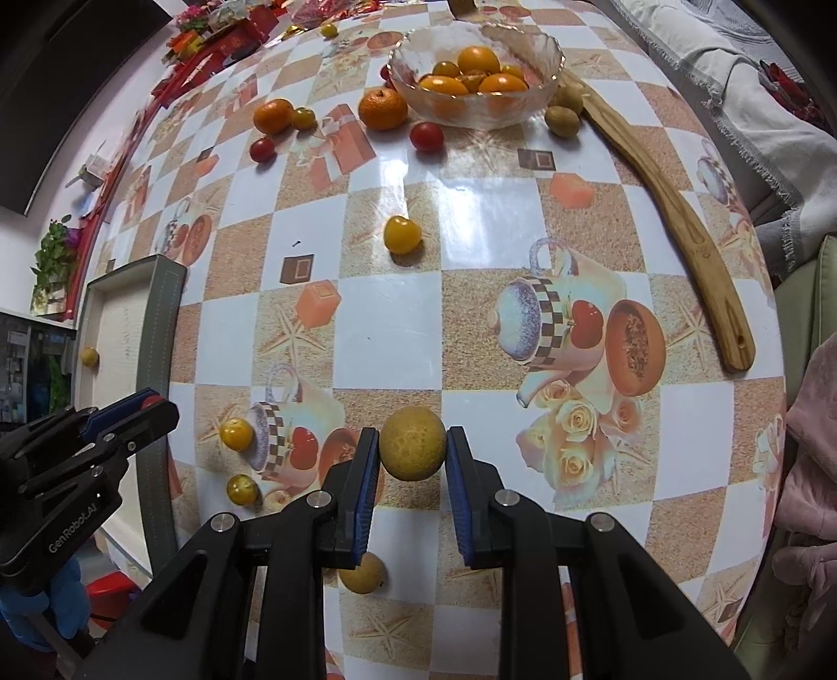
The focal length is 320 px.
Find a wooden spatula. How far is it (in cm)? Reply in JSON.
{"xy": [611, 121], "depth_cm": 15.1}
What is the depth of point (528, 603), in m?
0.041
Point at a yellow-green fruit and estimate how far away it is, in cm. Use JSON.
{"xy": [411, 444], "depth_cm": 10.6}
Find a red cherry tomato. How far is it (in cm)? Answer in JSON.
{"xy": [425, 135], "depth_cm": 17.4}
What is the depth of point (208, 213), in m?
0.236
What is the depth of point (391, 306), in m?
0.180
